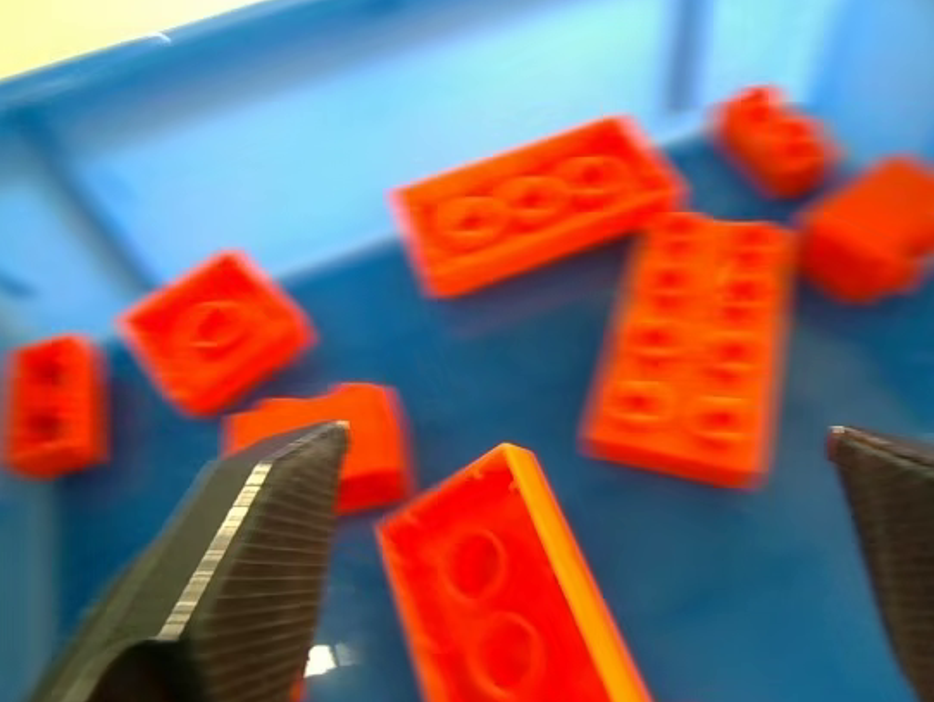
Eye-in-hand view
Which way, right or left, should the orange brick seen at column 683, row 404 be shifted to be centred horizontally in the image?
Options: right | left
left
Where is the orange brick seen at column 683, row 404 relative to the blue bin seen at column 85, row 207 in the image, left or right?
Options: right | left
right
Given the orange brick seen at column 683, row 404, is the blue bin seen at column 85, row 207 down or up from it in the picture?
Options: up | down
up
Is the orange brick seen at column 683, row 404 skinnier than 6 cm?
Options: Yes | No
Yes
